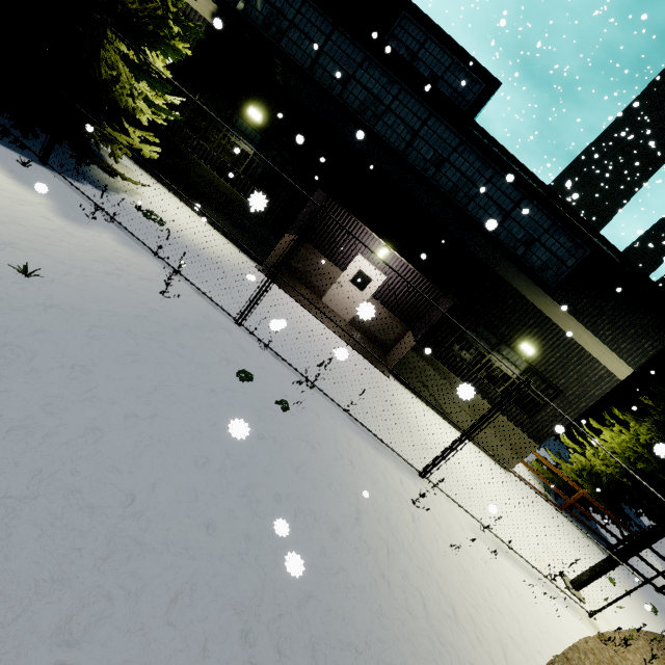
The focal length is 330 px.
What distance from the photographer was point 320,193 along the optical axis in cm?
1183

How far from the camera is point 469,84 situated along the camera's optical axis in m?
12.5

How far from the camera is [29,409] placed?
10.2 feet

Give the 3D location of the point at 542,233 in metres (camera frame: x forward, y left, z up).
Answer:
(10.66, -6.74, 3.18)

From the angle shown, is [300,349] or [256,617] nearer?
[256,617]

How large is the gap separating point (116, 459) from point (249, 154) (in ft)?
35.6

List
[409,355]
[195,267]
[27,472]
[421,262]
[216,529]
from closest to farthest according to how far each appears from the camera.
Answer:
[27,472] → [216,529] → [195,267] → [421,262] → [409,355]

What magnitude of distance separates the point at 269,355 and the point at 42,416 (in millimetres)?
4272

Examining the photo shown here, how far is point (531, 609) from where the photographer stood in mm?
6242

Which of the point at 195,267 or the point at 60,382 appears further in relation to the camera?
the point at 195,267

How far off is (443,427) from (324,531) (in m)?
8.32

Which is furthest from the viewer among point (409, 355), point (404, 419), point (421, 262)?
point (409, 355)

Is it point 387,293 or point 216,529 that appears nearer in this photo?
point 216,529

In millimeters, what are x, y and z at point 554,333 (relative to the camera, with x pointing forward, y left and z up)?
(11195, -7469, -17)

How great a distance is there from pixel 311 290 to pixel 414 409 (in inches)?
252

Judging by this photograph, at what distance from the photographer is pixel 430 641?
4105mm

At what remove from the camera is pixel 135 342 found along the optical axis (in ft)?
15.6

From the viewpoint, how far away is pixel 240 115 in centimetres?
1096

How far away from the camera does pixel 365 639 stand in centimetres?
355

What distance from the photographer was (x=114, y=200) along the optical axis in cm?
813

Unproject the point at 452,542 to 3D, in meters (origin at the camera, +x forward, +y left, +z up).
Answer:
(6.21, -2.24, -3.93)

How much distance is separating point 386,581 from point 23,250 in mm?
6748

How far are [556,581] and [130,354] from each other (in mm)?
9803
